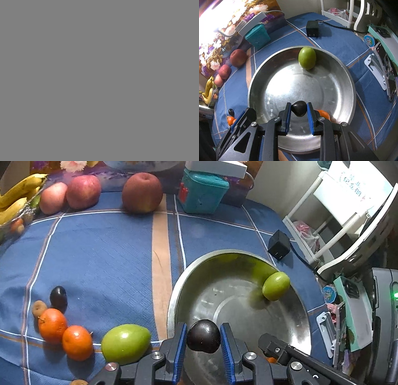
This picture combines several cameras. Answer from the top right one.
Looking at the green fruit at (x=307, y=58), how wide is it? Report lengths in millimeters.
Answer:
That'd be about 39 millimeters.
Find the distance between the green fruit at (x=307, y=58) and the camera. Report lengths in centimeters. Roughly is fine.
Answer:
14 centimeters, roughly.
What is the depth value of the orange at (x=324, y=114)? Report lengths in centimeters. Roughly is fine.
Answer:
Estimated at 12 centimeters.
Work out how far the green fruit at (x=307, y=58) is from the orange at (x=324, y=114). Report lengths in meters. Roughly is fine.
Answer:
Close to 0.11 meters.
